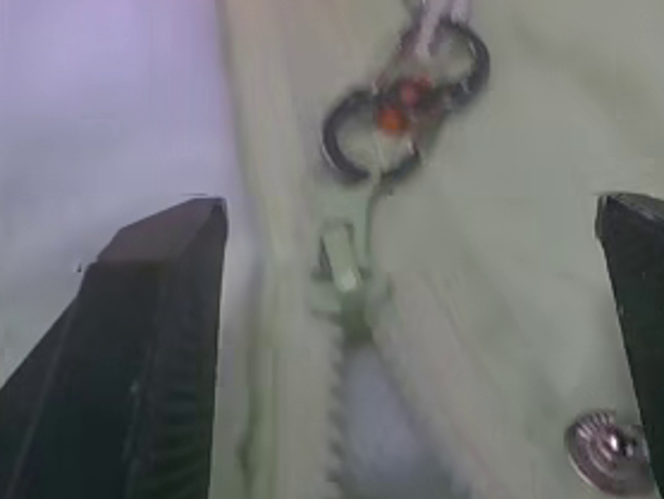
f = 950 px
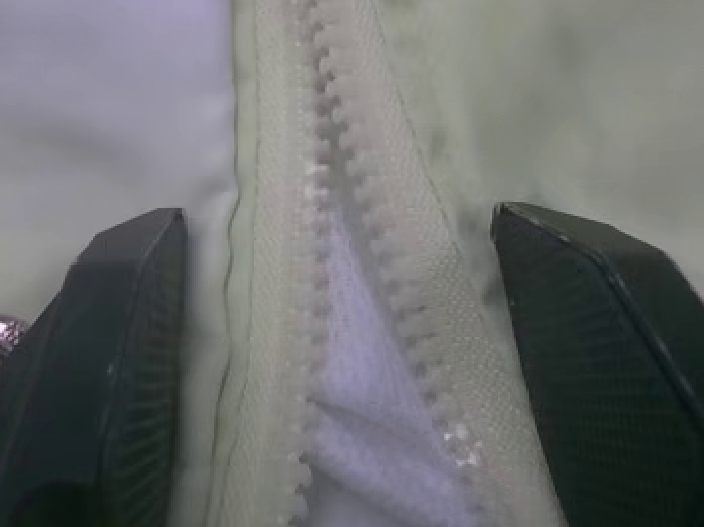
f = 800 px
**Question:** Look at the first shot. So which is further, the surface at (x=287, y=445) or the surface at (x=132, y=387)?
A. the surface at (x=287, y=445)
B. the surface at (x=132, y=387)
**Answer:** A

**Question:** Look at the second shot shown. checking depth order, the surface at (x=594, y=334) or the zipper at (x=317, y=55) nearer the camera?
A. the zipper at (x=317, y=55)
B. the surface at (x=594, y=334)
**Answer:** B

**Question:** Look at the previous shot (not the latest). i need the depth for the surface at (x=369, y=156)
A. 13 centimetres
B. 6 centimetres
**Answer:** A

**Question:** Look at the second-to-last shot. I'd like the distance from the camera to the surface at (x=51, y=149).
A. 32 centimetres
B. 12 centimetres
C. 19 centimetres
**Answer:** B

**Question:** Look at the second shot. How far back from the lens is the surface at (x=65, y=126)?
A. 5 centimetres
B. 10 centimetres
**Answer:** B

